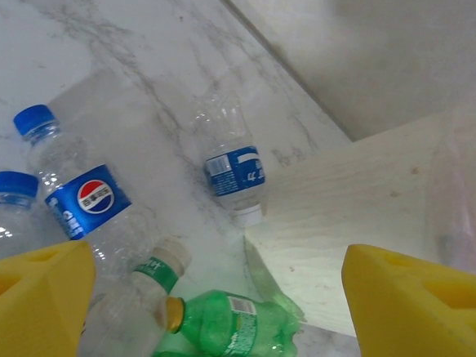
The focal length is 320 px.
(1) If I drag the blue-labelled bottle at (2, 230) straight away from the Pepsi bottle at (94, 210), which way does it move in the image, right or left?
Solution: left
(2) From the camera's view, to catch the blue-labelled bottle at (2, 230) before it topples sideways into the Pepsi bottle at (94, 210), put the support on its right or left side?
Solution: right
